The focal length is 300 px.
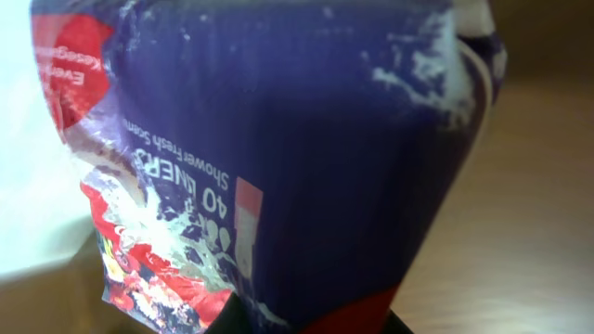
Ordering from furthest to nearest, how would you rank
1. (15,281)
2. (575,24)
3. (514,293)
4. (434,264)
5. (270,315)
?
(15,281) → (434,264) → (514,293) → (575,24) → (270,315)

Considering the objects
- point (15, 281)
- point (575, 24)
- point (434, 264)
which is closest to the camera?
point (575, 24)

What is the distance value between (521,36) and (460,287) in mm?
141

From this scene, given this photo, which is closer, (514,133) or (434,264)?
(514,133)

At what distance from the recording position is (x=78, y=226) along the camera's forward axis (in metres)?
0.64

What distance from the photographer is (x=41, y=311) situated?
762 millimetres

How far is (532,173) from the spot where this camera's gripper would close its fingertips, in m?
0.14

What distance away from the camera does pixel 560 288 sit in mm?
148

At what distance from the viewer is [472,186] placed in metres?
0.17

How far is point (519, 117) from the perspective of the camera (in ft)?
0.50

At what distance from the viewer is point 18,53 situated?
0.21 m

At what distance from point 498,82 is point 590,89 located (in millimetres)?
35

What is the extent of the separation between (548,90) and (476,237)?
0.274 ft

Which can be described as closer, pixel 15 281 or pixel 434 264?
pixel 434 264

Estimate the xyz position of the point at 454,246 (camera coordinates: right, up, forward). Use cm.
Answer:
(9.5, -4.8, 17.8)

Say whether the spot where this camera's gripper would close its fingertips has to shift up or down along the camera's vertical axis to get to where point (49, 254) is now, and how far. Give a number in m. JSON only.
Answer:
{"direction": "down", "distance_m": 0.191}

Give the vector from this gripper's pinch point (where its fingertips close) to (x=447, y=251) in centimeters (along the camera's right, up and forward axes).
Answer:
(9.3, -1.7, 8.6)

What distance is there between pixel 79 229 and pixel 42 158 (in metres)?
0.40

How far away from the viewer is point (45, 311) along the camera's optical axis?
76.6 centimetres

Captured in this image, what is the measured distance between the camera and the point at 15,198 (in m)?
0.40

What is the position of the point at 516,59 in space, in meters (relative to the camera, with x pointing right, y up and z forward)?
(0.112, 0.053, 0.150)

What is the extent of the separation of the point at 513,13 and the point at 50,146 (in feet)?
1.37

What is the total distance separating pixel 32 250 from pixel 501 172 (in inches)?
34.62

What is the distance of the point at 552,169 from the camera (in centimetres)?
14.5

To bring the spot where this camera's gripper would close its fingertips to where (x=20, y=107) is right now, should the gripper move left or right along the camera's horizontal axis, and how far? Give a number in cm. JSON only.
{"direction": "left", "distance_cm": 23.3}

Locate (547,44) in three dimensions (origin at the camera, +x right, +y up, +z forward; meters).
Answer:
(0.121, 0.058, 0.142)

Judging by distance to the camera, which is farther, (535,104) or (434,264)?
(434,264)
